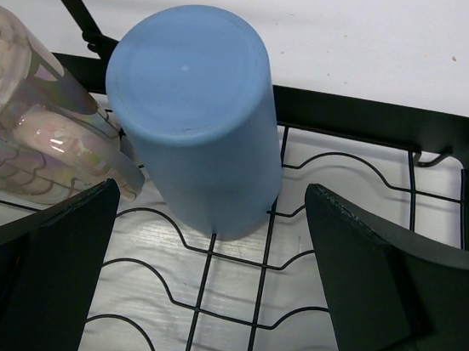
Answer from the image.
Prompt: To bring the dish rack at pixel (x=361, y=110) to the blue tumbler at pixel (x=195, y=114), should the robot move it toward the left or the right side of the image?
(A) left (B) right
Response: A

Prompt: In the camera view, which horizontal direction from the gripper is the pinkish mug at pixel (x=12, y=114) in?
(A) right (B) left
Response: B

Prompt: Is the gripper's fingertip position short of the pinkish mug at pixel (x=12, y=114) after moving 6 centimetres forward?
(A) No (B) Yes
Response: A

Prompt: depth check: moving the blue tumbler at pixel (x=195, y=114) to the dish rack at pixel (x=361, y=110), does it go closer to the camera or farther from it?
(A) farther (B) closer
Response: A

